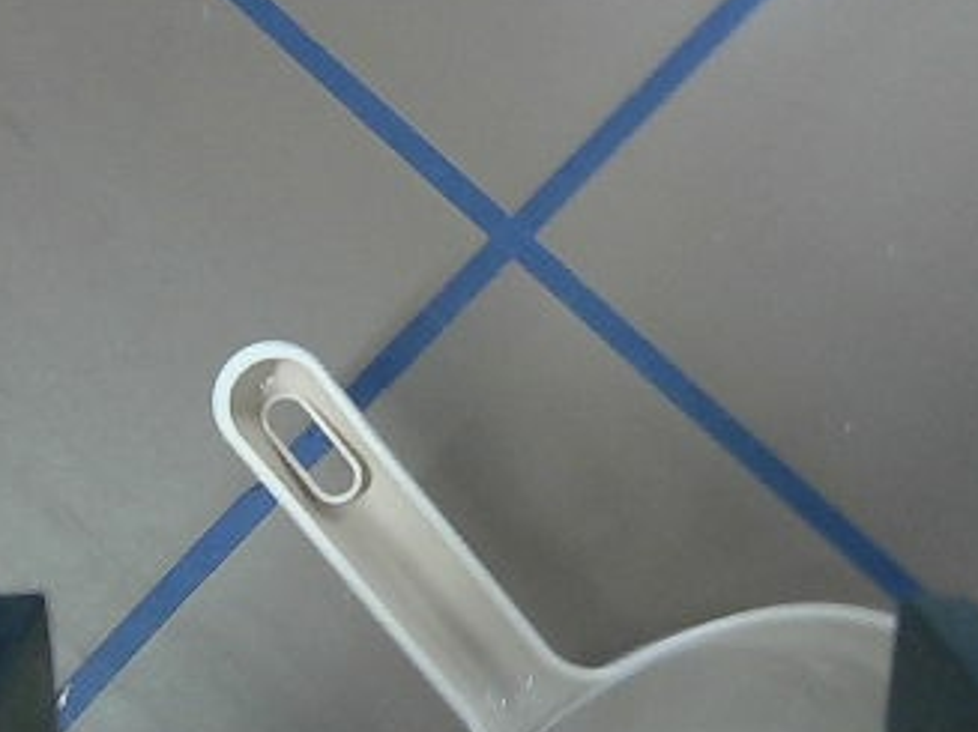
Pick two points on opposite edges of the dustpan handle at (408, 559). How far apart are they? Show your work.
Actual span: about 14.8 cm
Opposite edges: (248, 349), (536, 727)
Span in pixels = sqrt((536 - 248)^2 + (727 - 349)^2) = 475 px
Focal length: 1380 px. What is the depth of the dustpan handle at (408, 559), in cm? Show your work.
Depth = focal length * actual span / span in pixels = 1380 * 14.8 / 475 = 43.0 cm
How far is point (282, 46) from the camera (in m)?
0.473
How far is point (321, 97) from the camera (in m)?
0.469
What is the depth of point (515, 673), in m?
0.431
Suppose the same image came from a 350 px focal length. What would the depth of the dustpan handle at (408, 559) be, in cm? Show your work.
Depth = focal length * actual span / span in pixels = 350 * 14.8 / 475 = 10.9 cm
